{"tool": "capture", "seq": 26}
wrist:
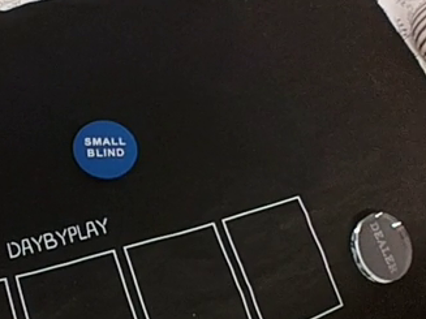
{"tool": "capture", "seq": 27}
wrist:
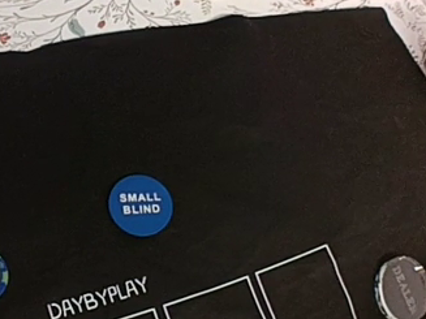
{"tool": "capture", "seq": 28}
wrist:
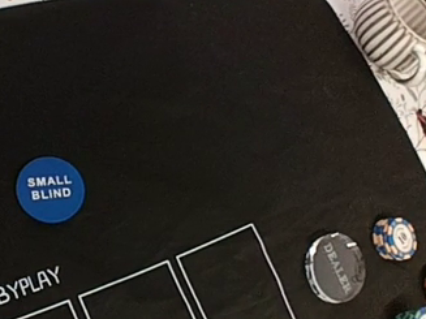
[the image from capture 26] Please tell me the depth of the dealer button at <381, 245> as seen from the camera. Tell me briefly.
0.335 m, roughly.

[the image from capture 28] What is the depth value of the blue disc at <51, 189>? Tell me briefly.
About 0.307 m from the camera.

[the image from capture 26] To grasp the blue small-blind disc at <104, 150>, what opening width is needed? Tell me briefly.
Looks like 0.048 m.

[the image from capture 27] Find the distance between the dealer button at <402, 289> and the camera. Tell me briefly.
Close to 0.333 m.

